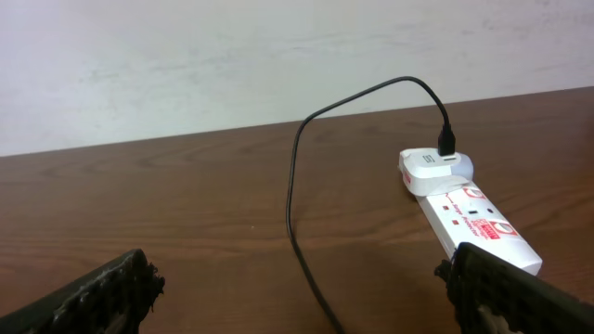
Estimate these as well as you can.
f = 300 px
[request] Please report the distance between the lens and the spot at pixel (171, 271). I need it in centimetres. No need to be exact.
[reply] 33 cm.
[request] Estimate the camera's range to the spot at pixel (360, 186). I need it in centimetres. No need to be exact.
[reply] 40 cm.
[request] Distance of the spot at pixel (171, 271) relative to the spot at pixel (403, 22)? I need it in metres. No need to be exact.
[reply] 0.51 m.
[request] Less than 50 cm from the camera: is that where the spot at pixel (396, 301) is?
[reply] Yes.
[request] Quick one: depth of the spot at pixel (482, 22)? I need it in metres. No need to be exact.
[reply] 0.50 m.
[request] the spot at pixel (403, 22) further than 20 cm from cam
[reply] Yes.
